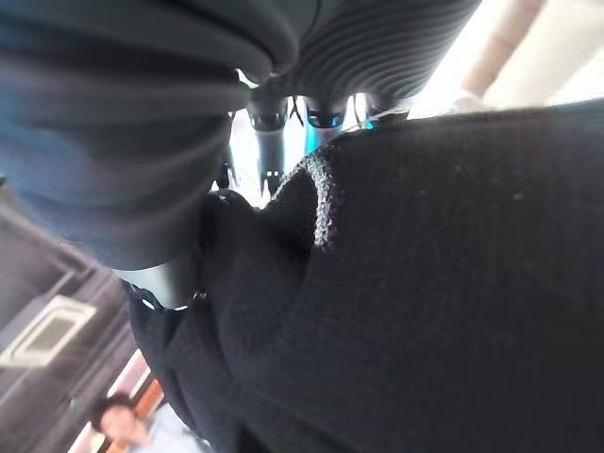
> Camera-to-point at (440, 432) range?
a. 0.5cm
b. 4.6cm
c. 1.1cm
d. 2.2cm
b
> What's the spatial distance between the point at (158, 42) and the point at (24, 112)?
a. 4.3cm
b. 2.2cm
c. 8.4cm
d. 1.1cm
b
> depth check: the point at (24, 112) beyond the point at (343, 19)?
a. No
b. Yes
a
> Depth to the point at (162, 210), please.
a. 10.4cm
b. 6.2cm
c. 17.6cm
b
> I'd like to know which is nearer the camera: the point at (427, 62) or the point at (369, 142).
a. the point at (427, 62)
b. the point at (369, 142)
b
> I want to know how far the point at (158, 42) is from the camera.
a. 8.5cm
b. 16.4cm
c. 4.4cm
c
